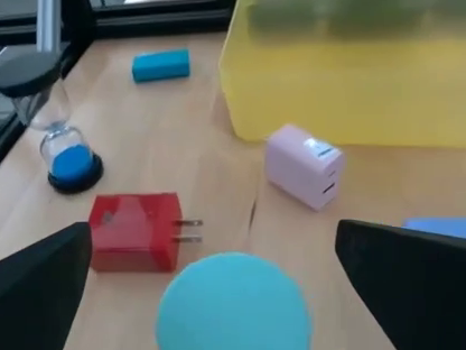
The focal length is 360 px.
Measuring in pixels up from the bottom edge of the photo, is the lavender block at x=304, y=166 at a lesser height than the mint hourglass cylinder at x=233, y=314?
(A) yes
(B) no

B

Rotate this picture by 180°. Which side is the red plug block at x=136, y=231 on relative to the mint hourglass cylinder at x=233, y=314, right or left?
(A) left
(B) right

B

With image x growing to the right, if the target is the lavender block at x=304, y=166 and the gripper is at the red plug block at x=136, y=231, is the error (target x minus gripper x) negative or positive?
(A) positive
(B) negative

A

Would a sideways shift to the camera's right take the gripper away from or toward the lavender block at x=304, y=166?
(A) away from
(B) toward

B

